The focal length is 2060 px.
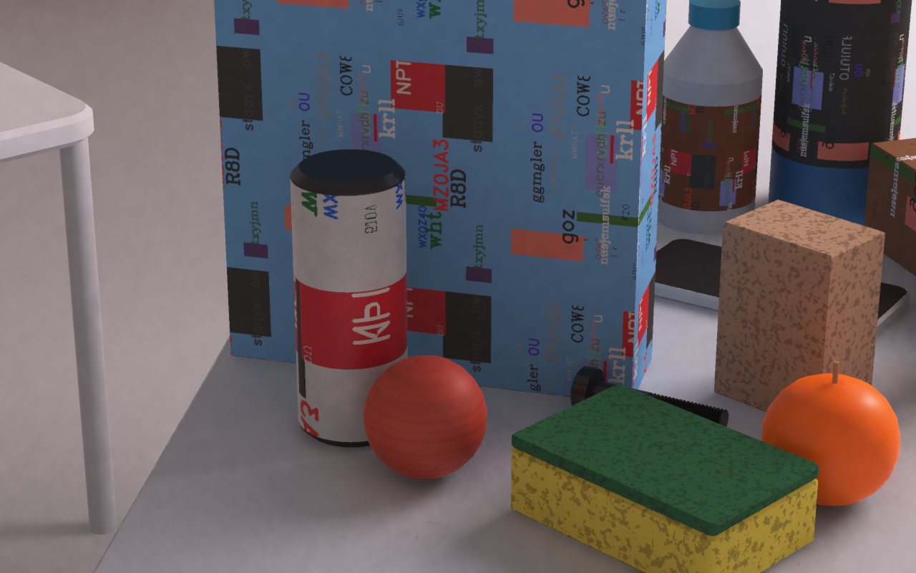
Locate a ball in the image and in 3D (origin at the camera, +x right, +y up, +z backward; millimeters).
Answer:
(425,417), at (-14, -58, -920)

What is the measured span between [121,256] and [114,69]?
0.883 m

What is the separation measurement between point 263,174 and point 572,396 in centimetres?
18.9

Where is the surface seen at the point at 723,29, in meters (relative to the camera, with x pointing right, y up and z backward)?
(0.154, 0.149, -1.199)

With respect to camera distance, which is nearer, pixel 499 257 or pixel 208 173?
pixel 499 257

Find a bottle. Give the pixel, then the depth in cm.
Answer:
(709, 122), 120.5 cm

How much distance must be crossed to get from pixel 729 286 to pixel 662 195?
0.239 meters

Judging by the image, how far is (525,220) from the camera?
100.0 centimetres

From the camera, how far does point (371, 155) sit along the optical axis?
0.963 meters

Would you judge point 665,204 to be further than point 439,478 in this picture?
Yes

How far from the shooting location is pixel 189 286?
9.075 feet

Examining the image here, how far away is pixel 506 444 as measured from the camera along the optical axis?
0.985 meters

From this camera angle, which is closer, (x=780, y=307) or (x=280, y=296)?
(x=780, y=307)

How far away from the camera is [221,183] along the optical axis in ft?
10.265

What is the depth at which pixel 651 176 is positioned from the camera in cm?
100.8

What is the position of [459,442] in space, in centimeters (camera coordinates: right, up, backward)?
(0.0, -7.0, -92.7)

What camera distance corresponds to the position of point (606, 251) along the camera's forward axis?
3.264ft

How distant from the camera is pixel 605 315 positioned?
39.68 inches

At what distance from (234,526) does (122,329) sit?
1755mm
